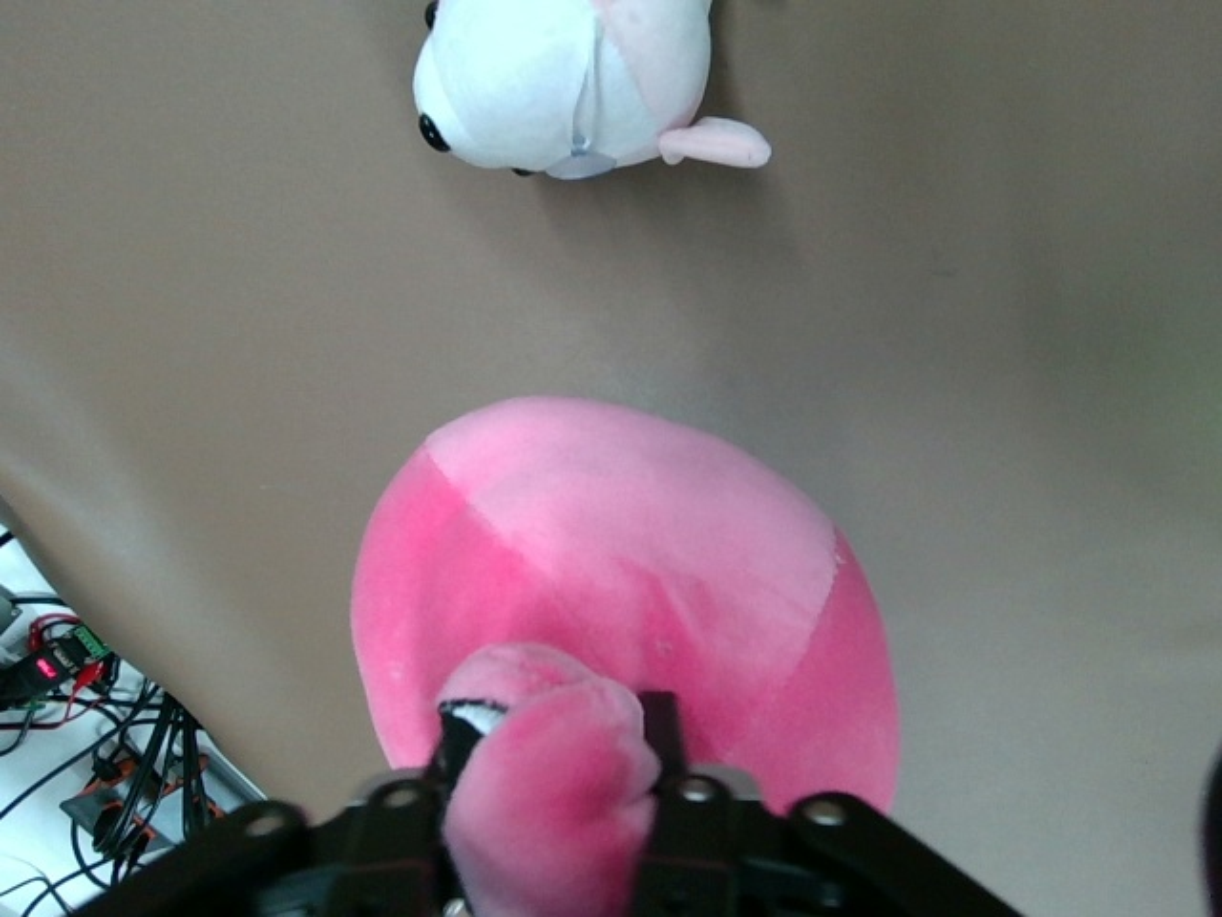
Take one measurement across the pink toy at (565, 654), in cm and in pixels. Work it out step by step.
Actual size: about 12.7 cm
Edges: (376, 730), (846, 543)
Size in the image = sqrt((846 - 376)^2 + (730 - 543)^2) = 506 px
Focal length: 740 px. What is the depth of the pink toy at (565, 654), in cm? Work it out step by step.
Distance from the camera = focal length * actual size / size in the image = 740 * 12.7 / 506 = 18.6 cm
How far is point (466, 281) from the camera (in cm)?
44.4
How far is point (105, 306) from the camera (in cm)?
44.0
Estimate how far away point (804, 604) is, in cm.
18.0
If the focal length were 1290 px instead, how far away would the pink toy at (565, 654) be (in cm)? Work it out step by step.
Distance from the camera = focal length * actual size / size in the image = 1290 * 12.7 / 506 = 32.4 cm
